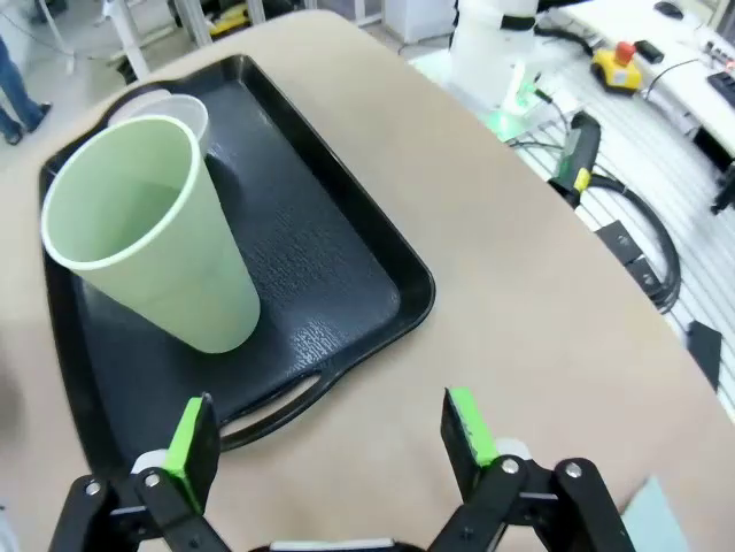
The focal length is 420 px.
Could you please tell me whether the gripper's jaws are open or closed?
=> The gripper's jaws are open, with a wide gap between them.
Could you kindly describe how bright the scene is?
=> The scene is brightly lit, with the floor at the upper right looking especially bright.
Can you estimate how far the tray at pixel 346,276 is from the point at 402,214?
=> 3.0 inches
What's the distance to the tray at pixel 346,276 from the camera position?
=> 12.6 inches
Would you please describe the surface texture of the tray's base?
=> The base of the tray has a fine, bumpy, embossed-looking texture.
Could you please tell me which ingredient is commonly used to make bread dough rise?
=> Yeast
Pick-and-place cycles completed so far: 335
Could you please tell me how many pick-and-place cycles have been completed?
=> 335 cycles
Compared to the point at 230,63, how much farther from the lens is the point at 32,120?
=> 50.0 inches
